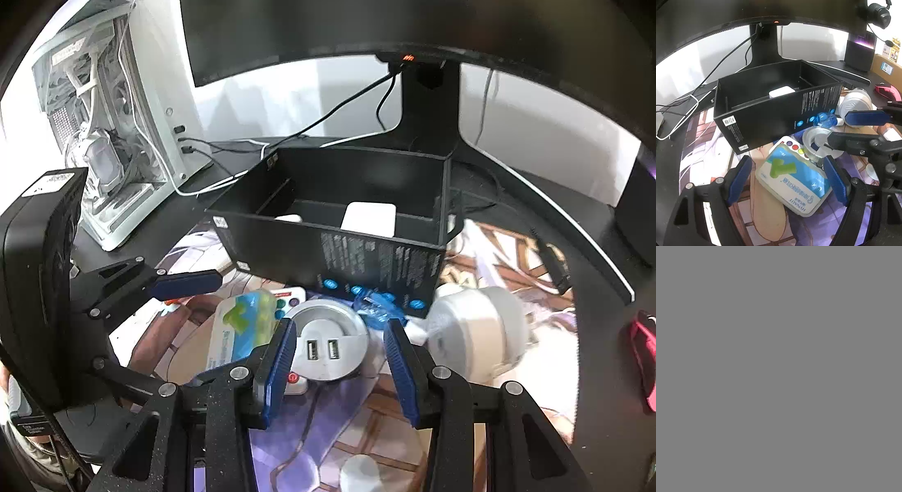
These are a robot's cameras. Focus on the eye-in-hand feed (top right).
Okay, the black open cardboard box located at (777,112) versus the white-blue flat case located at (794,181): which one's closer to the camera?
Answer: the white-blue flat case
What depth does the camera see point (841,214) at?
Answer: roughly 0.088 m
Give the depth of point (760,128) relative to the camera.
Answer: roughly 0.141 m
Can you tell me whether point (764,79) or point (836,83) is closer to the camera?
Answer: point (836,83)
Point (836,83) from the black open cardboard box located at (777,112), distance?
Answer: roughly 0.092 m
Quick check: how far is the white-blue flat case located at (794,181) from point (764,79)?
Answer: roughly 0.189 m
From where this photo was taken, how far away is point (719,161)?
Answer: roughly 0.129 m
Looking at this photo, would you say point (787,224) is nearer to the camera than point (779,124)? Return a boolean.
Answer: true
